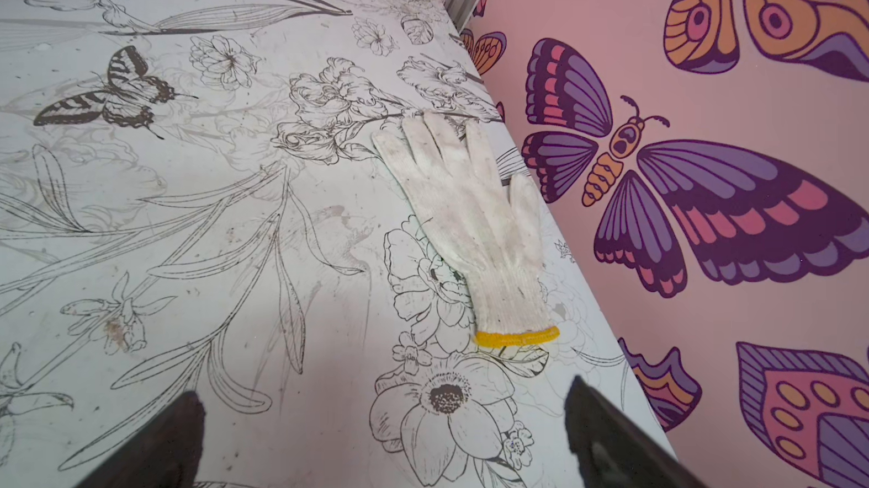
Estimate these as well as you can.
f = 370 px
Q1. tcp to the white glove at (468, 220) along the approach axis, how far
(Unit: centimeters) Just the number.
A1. 20.5

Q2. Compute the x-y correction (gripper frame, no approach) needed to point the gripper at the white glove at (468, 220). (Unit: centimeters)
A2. 6.5 right, 6.2 down

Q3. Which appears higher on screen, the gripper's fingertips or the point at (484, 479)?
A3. the gripper's fingertips

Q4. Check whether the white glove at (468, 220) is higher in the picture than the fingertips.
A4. yes

